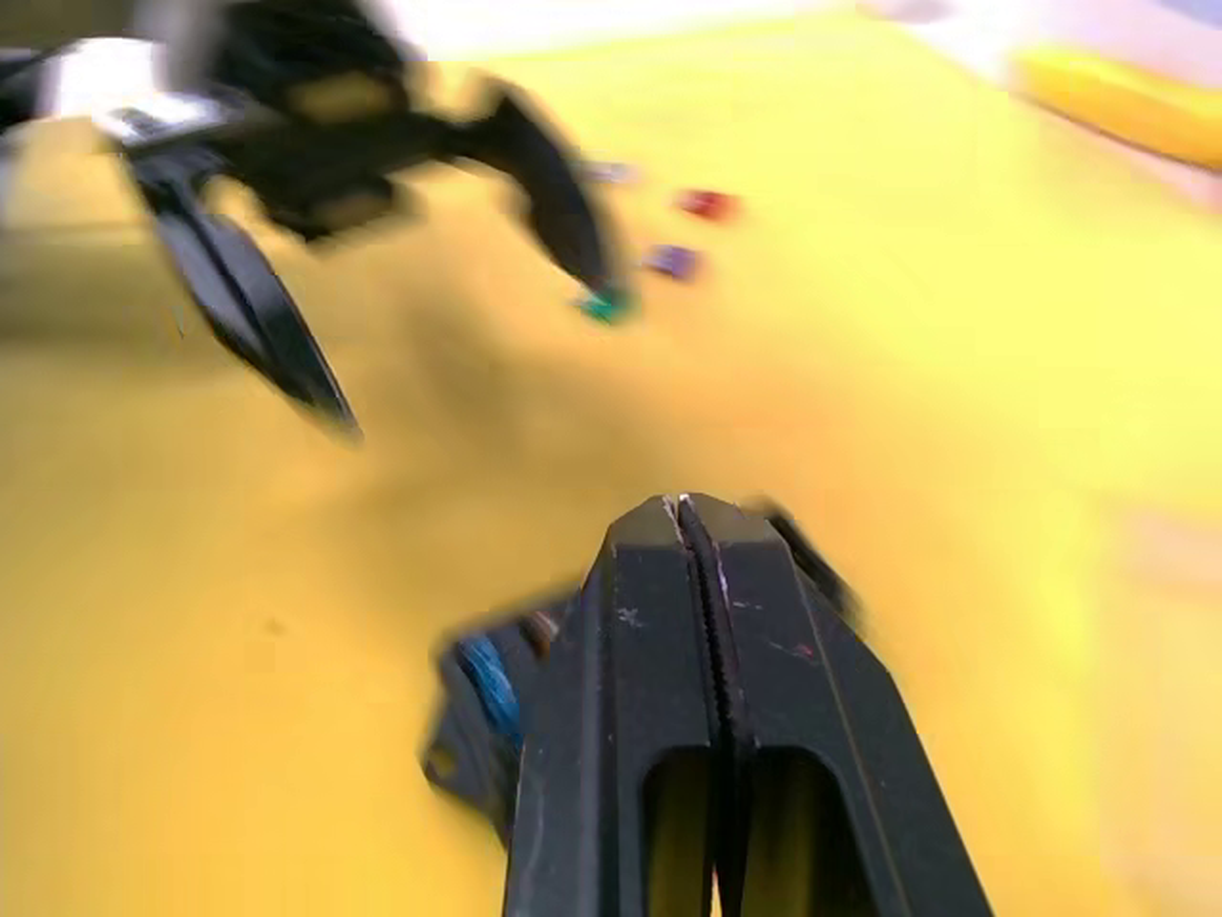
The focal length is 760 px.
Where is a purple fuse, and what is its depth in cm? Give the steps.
Position in the image: (676, 262)
Edge pixels: (649, 253), (696, 268)
Size in pixels = sqrt((696 - 649)**2 + (268 - 253)**2) = 49 px
Physical size ~ 2.0 cm
Depth = focal length * physical size / size in pixels = 760 * 2.0 / 49 = 31.0 cm
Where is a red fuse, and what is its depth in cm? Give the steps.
Position in the image: (711, 205)
Edge pixels: (681, 196), (732, 211)
Size in pixels = sqrt((732 - 681)**2 + (211 - 196)**2) = 53 px
Physical size ~ 2.5 cm
Depth = focal length * physical size / size in pixels = 760 * 2.5 / 53 = 35.8 cm
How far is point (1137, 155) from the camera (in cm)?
46.0
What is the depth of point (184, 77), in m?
0.18
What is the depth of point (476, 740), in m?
0.15
